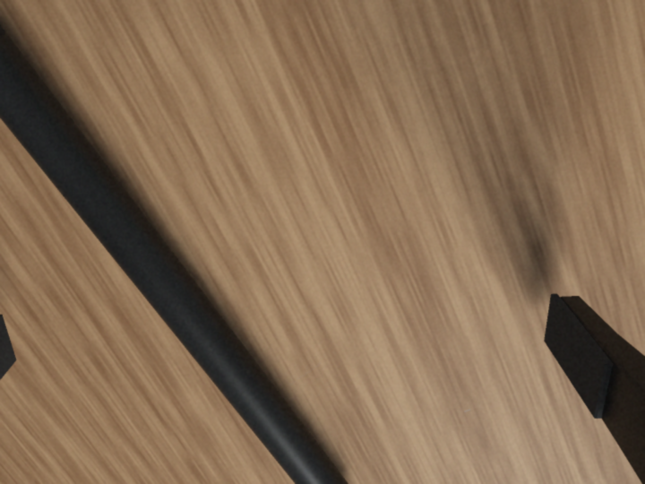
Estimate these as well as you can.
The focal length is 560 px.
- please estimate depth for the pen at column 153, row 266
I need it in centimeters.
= 10.2
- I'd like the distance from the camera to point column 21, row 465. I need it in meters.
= 0.133
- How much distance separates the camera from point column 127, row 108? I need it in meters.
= 0.099
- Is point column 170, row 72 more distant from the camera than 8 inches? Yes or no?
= no
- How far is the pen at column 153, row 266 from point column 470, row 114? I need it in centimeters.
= 6.3
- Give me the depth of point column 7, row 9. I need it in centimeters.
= 9.3
